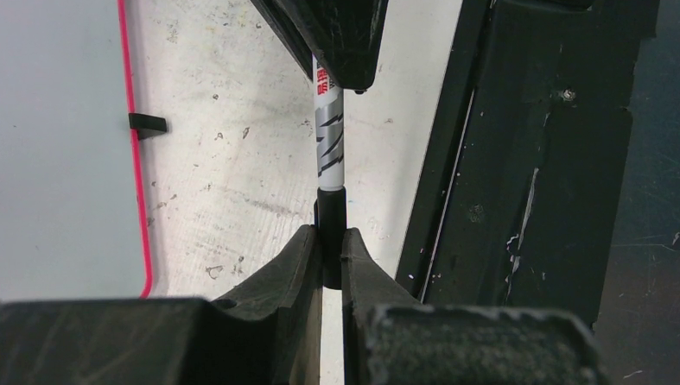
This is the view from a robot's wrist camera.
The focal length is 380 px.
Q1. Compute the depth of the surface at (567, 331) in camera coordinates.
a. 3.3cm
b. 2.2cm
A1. a

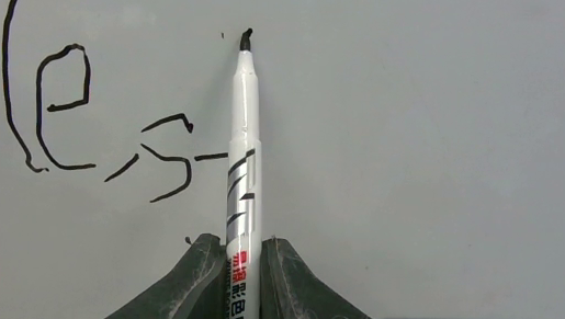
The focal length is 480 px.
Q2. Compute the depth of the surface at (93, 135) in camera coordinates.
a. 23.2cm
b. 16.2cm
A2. b

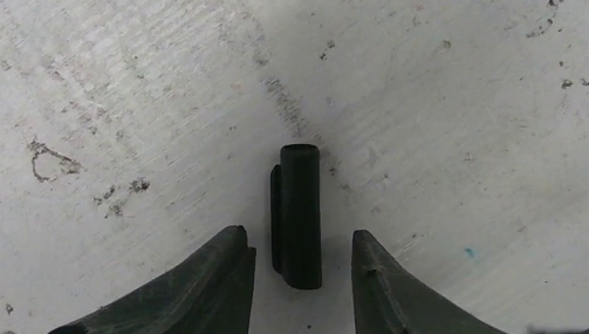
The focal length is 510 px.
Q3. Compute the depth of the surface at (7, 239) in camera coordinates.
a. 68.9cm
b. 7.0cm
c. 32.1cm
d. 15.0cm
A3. d

